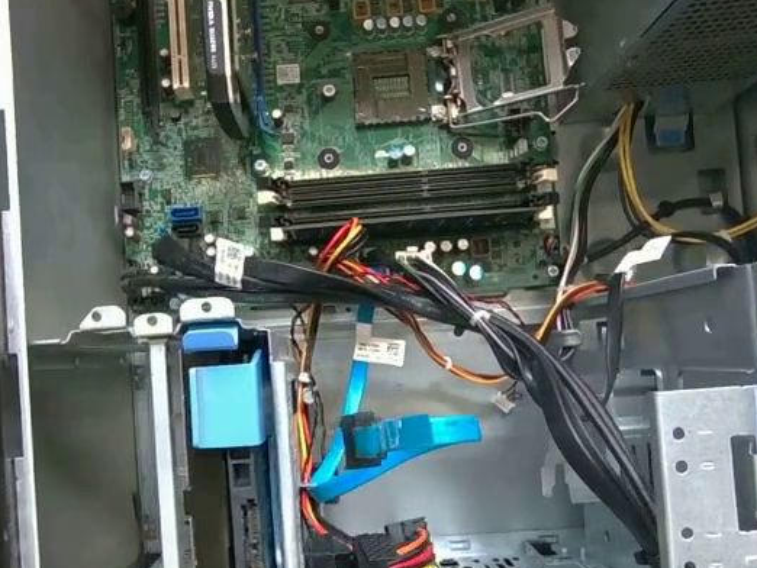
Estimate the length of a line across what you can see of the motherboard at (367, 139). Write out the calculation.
True span ~ 24.5 cm
Endpoints: (119, 139), (553, 139)
Span in pixels = 553 - 119 = 434 px
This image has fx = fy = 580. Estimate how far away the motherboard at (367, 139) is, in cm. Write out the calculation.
Depth = focal length * true span / span in pixels = 580 * 24.5 / 434 = 32.7 cm
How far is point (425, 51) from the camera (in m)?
0.32
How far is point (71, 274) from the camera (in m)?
0.26
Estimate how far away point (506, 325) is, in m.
0.26
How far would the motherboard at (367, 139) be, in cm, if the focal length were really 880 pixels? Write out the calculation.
Depth = focal length * true span / span in pixels = 880 * 24.5 / 434 = 49.7 cm
